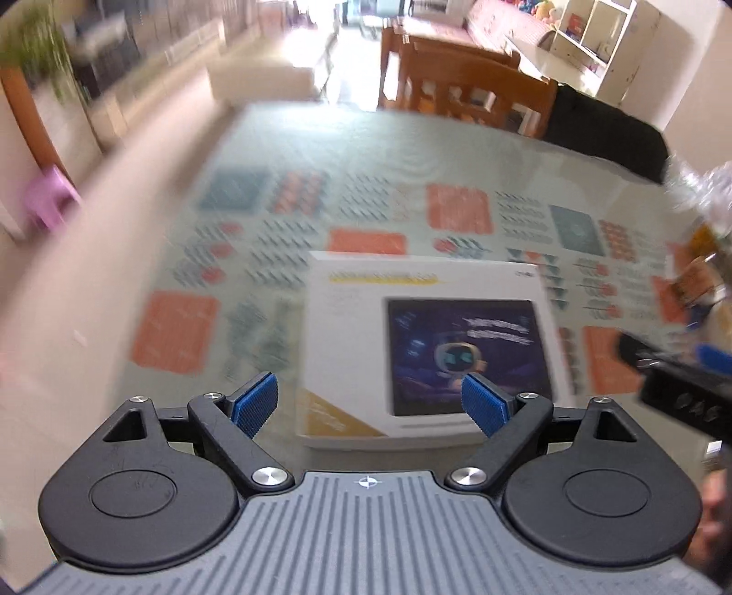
> camera to the patterned tablecloth at [275, 238] distance pls
Round it.
It's roughly 44cm from the lens.
> For this image, determine the depth of the flat white box at [426, 339]. Round it.
The camera is 31cm from the flat white box at [426, 339].
> Distance, the flat white box at [426, 339] to the patterned tablecloth at [275, 238]? Round it.
Estimated: 25cm.
> Of the two, the spot at [355, 480] and the spot at [252, 234], which is closest to the camera?
That's the spot at [355, 480].
> Which lies at the greater depth: the spot at [189, 154] or the spot at [502, 63]?
It's the spot at [189, 154].
> Along the viewing direction, how far away is the spot at [350, 429]? Round it.
Its depth is about 26cm.
> What is the depth value of the spot at [540, 232]? Round it.
Roughly 50cm.
> How far is it from the spot at [252, 234] over to the spot at [350, 429]? Round it.
That's roughly 30cm.
